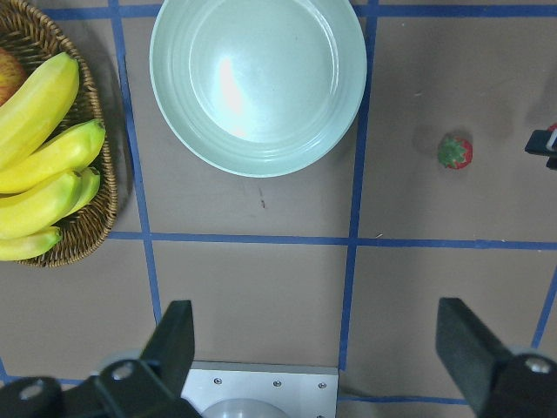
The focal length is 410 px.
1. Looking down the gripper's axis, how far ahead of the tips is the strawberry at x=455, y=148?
Approx. 24.7 centimeters.
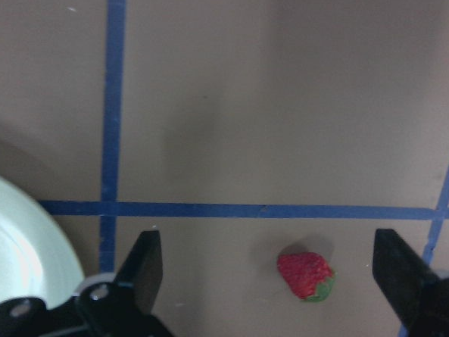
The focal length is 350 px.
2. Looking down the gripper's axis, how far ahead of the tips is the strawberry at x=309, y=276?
Approx. 6.3 centimeters.
